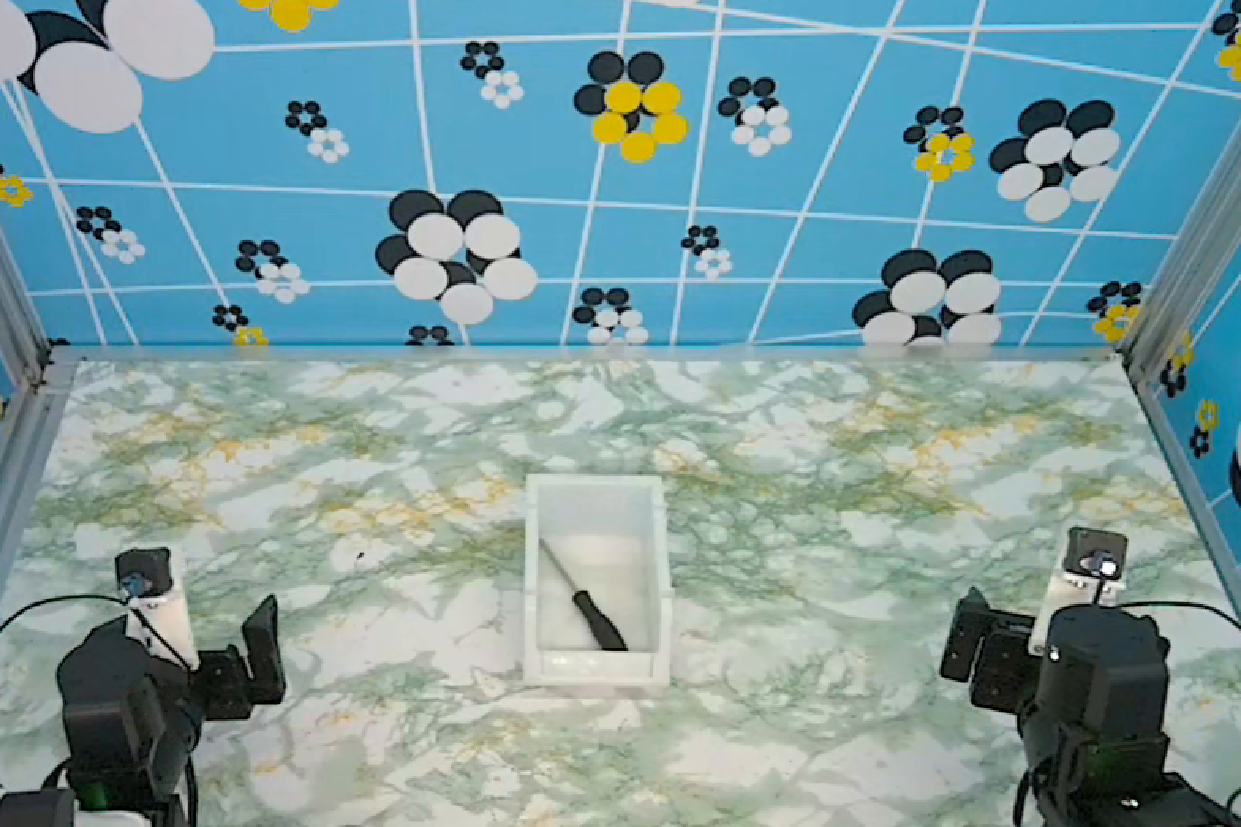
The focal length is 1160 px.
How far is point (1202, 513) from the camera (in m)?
1.141
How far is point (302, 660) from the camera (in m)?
1.002
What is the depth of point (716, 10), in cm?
98.2
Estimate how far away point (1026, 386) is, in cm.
119.2
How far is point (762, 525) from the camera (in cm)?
109.2
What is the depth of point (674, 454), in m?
1.142
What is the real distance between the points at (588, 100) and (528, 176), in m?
0.099
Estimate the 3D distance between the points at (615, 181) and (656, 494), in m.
0.313
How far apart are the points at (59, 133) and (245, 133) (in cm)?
17.0
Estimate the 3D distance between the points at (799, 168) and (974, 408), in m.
0.310
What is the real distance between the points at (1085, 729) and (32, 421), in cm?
100.2
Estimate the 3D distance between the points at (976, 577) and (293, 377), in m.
0.693
